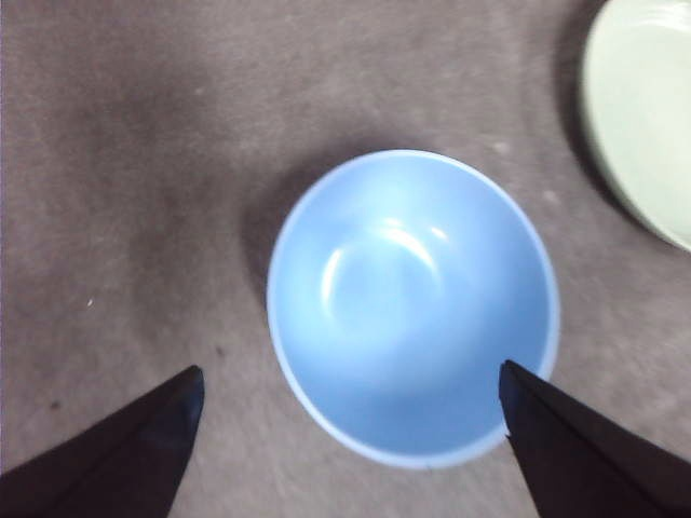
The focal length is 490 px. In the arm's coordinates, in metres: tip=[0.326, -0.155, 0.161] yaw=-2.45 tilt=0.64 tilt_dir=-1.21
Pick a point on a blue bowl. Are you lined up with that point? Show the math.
Blue bowl: pixel (411, 275)
Where the gripper would land if lowered vertically: (308, 378)
Gap right in the image ≈ 0.061 m
Gap up in the image ≈ 0.055 m
Image right, in the arm's axes = (cos(yaw), sin(yaw)) = (cos(-2.45), sin(-2.45)) = (-0.770, -0.638)
Image up, in the arm's axes = (-sin(yaw), cos(yaw)) = (0.638, -0.770)
Move = gap right · image right + gap up · image up = 0.061 · (-0.770, -0.638) + 0.055 · (0.638, -0.770) = (-0.012, -0.081) m
Target = tip + move = (0.326, -0.155) + (-0.012, -0.081) = (0.314, -0.236) m
Distance to move = √((-0.012)² + (-0.081)²) = 0.082 m
Lined up (within 0.02 m)? 0.082 ≥ 0.02, so no
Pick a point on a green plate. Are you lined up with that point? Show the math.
Green plate: pixel (637, 59)
Where the gripper would land if lowered vertically: (308, 378)
Gap right in the image ≈ 0.233 m
Gap up in the image ≈ 0.217 m
Image right, in the arm's axes = (cos(yaw), sin(yaw)) = (cos(-2.45), sin(-2.45)) = (-0.770, -0.638)
Image up, in the arm's axes = (-sin(yaw), cos(yaw)) = (0.638, -0.770)
Move = gap right · image right + gap up · image up = 0.233 · (-0.770, -0.638) + 0.217 · (0.638, -0.770) = (-0.041, -0.316) m
Target = tip + move = (0.326, -0.155) + (-0.041, -0.316) = (0.285, -0.471) m
Distance to move = √((-0.041)² + (-0.316)²) = 0.319 m
Lined up (within 0.02 m)? 0.319 ≥ 0.02, so no
